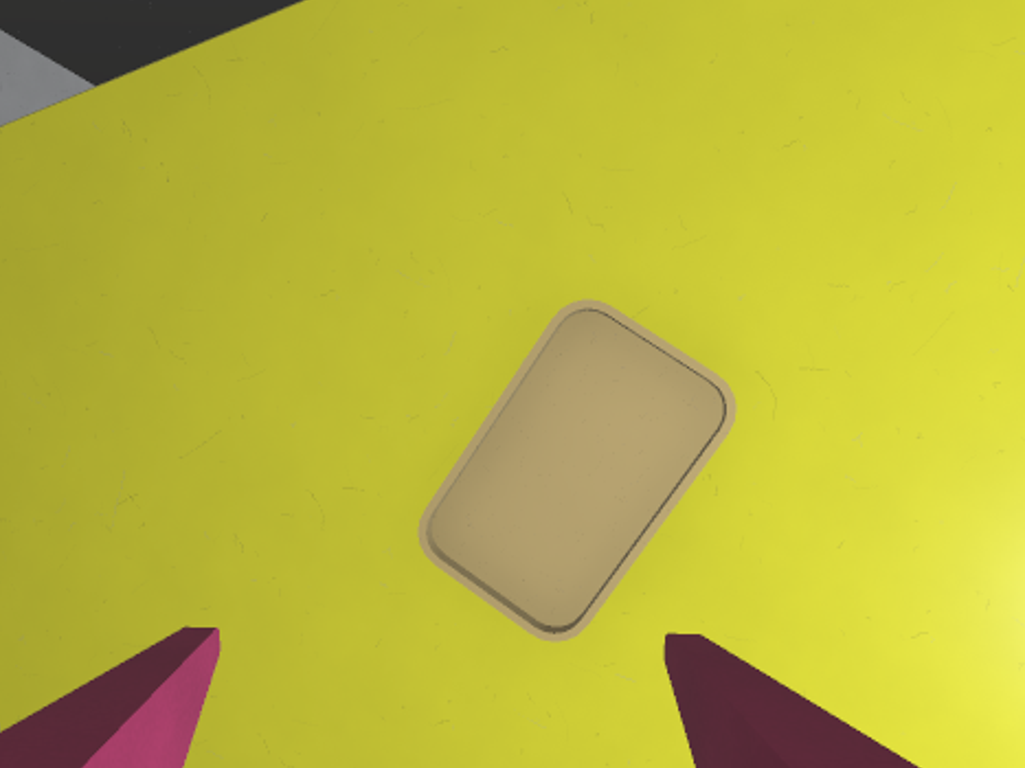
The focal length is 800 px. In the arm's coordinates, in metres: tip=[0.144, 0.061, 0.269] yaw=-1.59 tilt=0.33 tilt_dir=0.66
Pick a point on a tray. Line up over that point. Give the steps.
Tray: pixel (576, 468)
Where the gripper would land: (557, 481)
Offset right in the picture ≈ 0.010 m
Offset up in the picture ≈ 0.008 m
Picture right, in the arm's axes = (cos(yaw), sin(yaw)) = (cos(-1.59), sin(-1.59)) = (-0.019, -1.000)
Picture up, in the arm's axes = (-sin(yaw), cos(yaw)) = (1.000, -0.019)
Move = offset right × picture right + offset up × picture up = 0.010 × (-0.019, -1.000) + 0.008 × (1.000, -0.019) = (0.008, -0.010) m
Target = tip + move = (0.144, 0.061) + (0.008, -0.010) = (0.152, 0.051) m
Distance to move = √(0.008² + (-0.010)²) = 0.013 m
Already lined up (within 0.02 m)? 0.013 < 0.02, so yes
